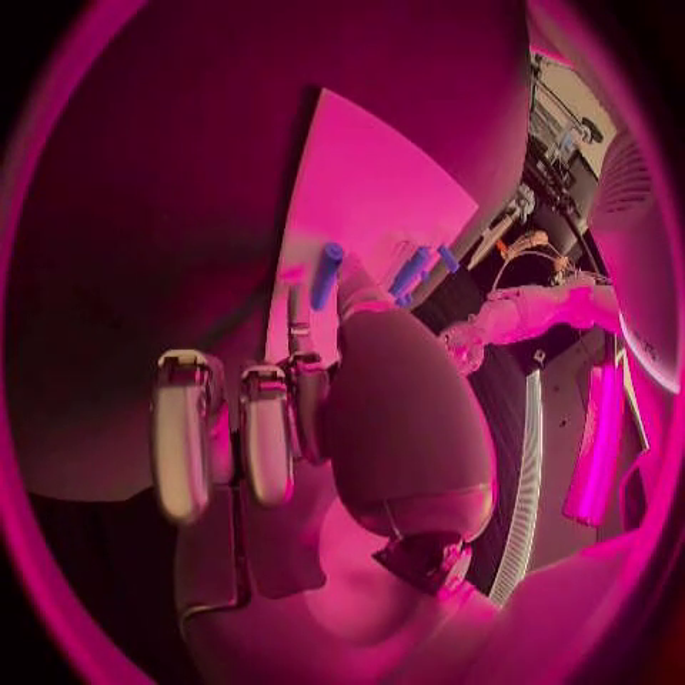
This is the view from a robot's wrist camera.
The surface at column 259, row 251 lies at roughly 106 mm from the camera.
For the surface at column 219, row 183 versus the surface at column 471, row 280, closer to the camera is the surface at column 219, row 183.
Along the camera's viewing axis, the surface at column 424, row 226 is 205 mm out.
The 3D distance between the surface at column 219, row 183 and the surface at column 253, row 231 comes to 32 mm.
